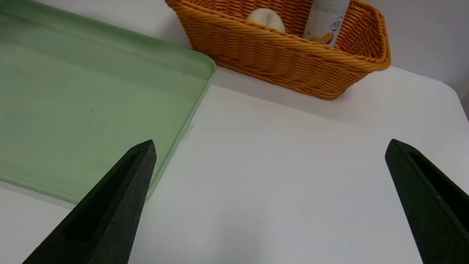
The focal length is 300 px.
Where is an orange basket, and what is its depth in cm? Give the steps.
Position in the image: (316, 69)
Edge pixels: (192, 46), (389, 46)
Apparent span = 389 - 192 = 197 px
True span ~ 26.2 cm
Distance = focal length * true span / apparent span = 300 * 26.2 / 197 = 39.9 cm
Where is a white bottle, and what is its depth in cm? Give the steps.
Position in the image: (318, 20)
Edge pixels: (310, 11), (342, 20)
Apparent span = sqrt((342 - 310)**2 + (20 - 11)**2) = 33 px
True span ~ 4.7 cm
Distance = focal length * true span / apparent span = 300 * 4.7 / 33 = 42.7 cm
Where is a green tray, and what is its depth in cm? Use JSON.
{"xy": [69, 87], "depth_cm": 35.0}
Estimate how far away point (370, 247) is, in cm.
29.9
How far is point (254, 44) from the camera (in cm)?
37.8
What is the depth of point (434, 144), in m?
0.428
